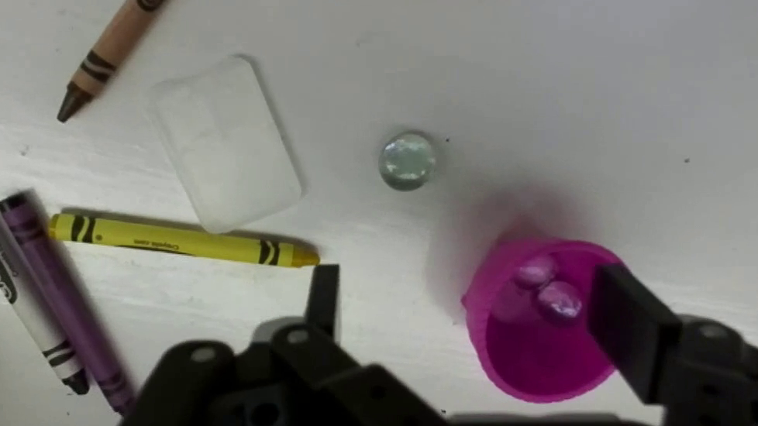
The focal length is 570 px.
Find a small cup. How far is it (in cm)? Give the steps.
Pixel: (526, 346)
Endpoints: (534, 402), (544, 239)
Size in pixels = √((544 − 534)² + (402 − 239)²) = 163 px
Actual size ≈ 5.9 cm
Distance = focal length × actual size / size in pixels = 570 × 5.9 / 163 = 20.6 cm
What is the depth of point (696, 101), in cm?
22.1
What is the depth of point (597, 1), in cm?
20.4
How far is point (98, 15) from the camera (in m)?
0.178
